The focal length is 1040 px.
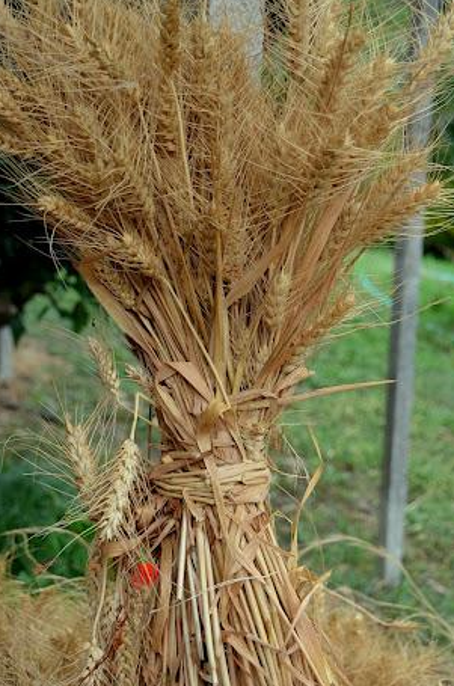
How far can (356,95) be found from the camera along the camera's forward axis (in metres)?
1.20

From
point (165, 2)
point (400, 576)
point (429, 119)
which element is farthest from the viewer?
point (400, 576)

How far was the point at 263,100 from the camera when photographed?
1.23m

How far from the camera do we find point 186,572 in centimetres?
123

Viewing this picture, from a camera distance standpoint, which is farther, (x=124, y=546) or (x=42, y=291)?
(x=42, y=291)

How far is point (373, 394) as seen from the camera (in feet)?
20.6

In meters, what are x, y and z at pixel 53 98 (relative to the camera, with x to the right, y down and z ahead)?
(-0.20, -0.28, 1.19)

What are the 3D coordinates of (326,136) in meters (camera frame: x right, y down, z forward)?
(0.11, -0.23, 1.15)

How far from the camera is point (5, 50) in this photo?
4.41 ft

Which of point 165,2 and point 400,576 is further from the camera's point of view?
point 400,576

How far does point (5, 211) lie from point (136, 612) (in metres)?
1.97

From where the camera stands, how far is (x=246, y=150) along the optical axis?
1.21 meters

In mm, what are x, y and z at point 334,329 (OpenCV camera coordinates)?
(139, -18, 1362)

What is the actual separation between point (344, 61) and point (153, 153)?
0.77 ft

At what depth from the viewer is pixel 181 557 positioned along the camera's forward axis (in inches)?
47.8

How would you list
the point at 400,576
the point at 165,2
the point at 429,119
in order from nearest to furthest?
the point at 165,2
the point at 429,119
the point at 400,576

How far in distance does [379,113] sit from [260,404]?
1.21ft

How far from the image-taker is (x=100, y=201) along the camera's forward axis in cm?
118

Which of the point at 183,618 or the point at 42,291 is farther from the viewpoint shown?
the point at 42,291

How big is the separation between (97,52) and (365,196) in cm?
37

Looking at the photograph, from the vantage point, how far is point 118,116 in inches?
46.6

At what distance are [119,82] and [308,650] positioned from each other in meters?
0.70

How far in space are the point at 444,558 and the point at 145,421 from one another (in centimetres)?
290
